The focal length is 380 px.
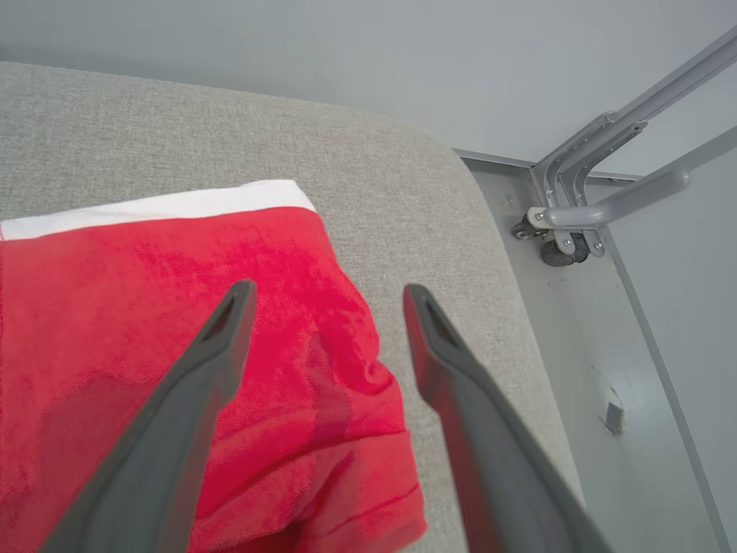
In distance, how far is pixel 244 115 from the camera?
22.2cm

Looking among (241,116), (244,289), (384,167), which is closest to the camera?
(244,289)

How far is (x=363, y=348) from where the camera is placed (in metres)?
0.151

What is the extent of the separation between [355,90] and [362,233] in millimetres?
420

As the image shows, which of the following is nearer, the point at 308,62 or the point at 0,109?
the point at 0,109

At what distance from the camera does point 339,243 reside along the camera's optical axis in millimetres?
207

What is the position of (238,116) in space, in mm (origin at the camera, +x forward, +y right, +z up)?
(219, -80, 98)

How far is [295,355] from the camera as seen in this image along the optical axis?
0.458ft

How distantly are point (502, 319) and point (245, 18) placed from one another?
43.8 cm

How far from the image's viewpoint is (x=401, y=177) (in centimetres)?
25.5

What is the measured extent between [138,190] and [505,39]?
567 millimetres

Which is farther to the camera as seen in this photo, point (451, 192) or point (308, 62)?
point (308, 62)

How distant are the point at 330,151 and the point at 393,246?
7.5 cm

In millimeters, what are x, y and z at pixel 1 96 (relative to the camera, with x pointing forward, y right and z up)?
(159, -181, 90)

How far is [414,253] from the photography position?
22.8 cm

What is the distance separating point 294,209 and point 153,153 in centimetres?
8.3

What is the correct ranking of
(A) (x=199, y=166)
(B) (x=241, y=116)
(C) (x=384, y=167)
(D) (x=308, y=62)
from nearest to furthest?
1. (A) (x=199, y=166)
2. (B) (x=241, y=116)
3. (C) (x=384, y=167)
4. (D) (x=308, y=62)

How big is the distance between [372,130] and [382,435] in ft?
0.685

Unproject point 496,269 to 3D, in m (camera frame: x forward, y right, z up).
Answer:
(0.260, 0.085, 0.005)

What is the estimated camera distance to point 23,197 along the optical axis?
14.2 centimetres

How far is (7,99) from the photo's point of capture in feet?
0.524

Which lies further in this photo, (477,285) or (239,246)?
(477,285)

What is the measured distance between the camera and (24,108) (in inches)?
6.36
